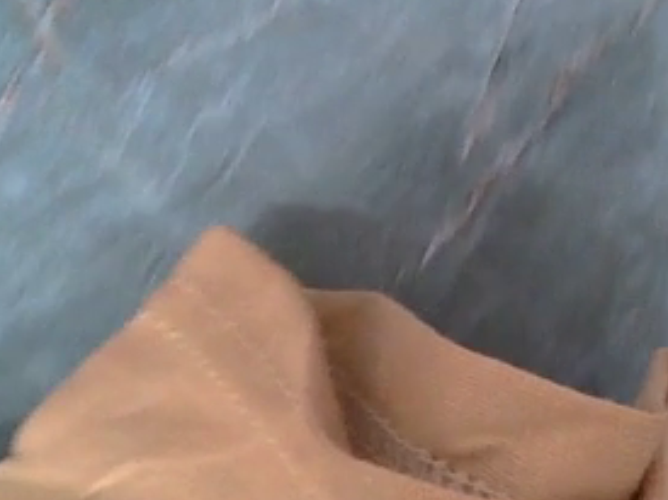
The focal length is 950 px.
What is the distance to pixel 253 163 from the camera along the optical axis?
0.154 m

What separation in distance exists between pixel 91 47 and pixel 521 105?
0.067 m

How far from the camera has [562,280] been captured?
0.477ft

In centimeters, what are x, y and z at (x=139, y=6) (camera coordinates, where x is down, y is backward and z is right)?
(-3.7, -15.3, -2.9)

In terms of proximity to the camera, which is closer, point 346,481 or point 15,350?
point 346,481

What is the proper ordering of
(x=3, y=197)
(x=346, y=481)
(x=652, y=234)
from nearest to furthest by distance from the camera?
(x=346, y=481), (x=652, y=234), (x=3, y=197)

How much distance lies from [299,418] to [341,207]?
3.5 cm

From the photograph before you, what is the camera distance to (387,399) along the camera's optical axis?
0.141m

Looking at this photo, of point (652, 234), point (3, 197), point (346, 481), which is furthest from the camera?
point (3, 197)

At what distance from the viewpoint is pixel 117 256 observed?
0.161 m

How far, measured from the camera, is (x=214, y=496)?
0.148 m

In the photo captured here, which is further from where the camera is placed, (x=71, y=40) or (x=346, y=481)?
(x=71, y=40)

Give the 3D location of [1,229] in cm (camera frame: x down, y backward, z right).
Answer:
(-0.3, -16.5, -5.3)

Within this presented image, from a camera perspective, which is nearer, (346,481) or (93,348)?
(346,481)

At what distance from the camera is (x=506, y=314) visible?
0.486ft

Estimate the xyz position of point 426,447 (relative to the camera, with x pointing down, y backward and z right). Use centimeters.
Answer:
(2.9, -13.7, 1.3)

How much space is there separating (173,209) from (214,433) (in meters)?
0.036

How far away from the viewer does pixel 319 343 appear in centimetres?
14.1

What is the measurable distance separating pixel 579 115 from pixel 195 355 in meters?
0.069

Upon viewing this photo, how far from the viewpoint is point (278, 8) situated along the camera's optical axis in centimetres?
14.9

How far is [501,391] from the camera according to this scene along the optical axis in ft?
0.439
